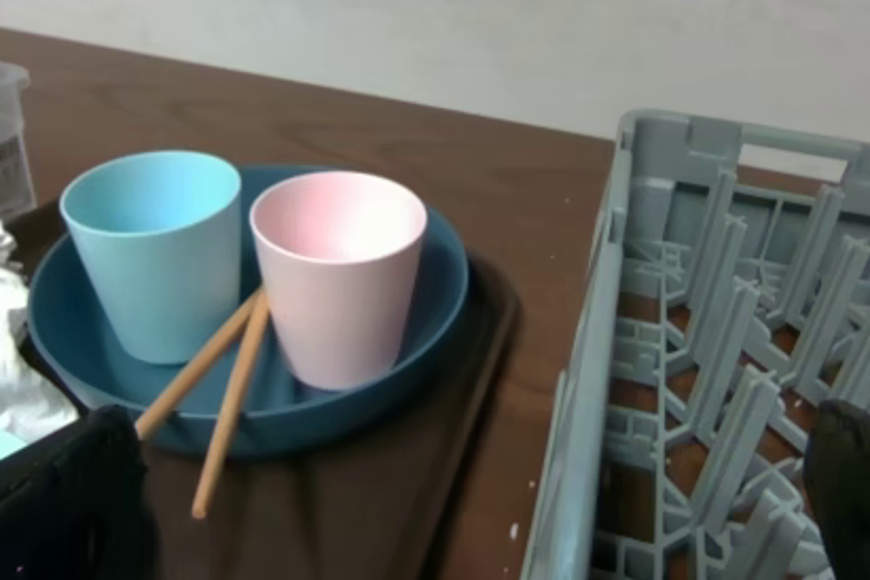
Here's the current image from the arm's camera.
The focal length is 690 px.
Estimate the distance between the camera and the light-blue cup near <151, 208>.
33.2cm

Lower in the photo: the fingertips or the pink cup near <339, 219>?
The fingertips

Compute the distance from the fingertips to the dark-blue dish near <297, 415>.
18.7cm

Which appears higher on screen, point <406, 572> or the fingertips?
The fingertips

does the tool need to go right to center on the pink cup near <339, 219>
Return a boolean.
False

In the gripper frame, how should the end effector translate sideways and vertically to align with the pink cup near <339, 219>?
Left 5.7cm / down 6.7cm

